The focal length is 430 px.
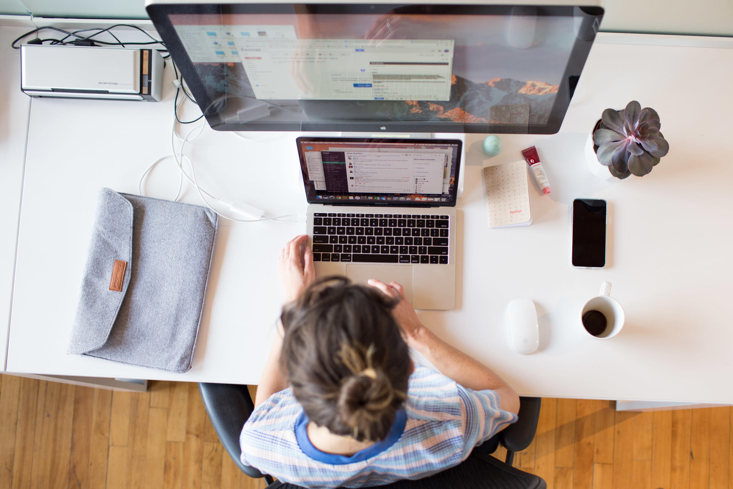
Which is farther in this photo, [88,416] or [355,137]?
[88,416]

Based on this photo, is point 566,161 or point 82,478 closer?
point 566,161

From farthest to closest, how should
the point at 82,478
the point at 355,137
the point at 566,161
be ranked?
the point at 82,478, the point at 566,161, the point at 355,137

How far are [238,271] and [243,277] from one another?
0.02 m

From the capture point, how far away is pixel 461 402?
0.82 m

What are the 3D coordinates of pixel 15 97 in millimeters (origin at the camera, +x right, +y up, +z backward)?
(-884, 368, -1078)

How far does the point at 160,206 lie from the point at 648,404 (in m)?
1.59

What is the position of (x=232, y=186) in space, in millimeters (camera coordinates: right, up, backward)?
(-330, 143, -1055)

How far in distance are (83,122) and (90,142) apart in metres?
0.05

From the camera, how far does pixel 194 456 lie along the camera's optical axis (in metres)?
1.60

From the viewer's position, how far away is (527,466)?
5.16 feet

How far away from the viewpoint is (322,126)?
0.89 metres

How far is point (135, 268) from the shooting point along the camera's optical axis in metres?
1.00

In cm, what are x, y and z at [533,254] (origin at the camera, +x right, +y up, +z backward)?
(39, -2, -100)

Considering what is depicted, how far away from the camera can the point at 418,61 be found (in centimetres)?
70

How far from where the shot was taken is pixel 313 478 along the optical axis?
76 centimetres

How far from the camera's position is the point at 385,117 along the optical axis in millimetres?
862

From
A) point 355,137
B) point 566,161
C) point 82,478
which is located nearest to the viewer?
point 355,137

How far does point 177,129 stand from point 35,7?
47 centimetres

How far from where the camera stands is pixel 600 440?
1.58 meters

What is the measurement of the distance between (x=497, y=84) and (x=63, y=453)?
6.35 ft

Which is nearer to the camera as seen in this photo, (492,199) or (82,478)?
(492,199)

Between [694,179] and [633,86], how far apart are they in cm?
26
